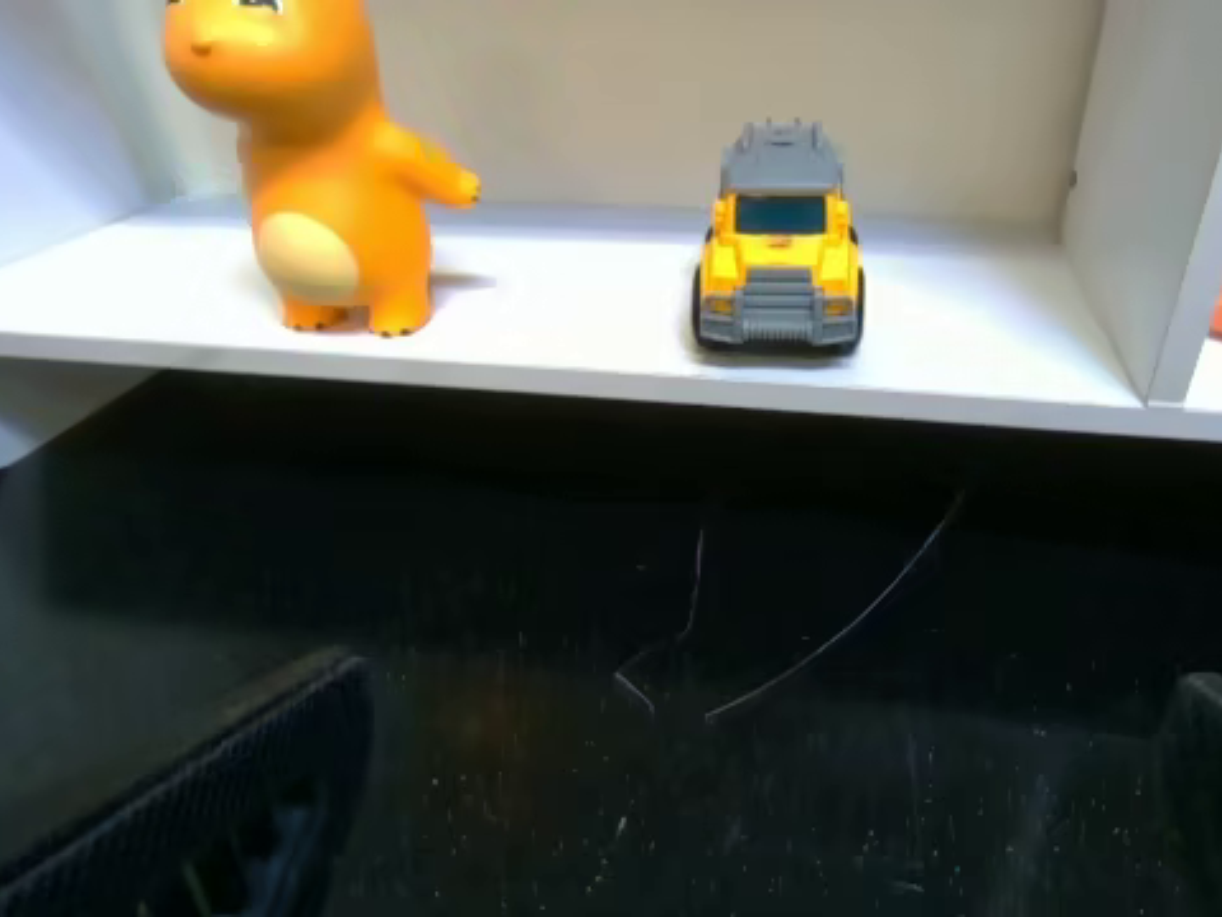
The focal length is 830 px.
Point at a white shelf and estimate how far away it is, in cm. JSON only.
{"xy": [563, 357], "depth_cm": 31.3}
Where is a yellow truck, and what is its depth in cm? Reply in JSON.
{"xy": [780, 235], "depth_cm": 28.6}
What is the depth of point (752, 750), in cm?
27.3
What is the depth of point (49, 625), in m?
0.33
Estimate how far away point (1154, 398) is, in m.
0.28
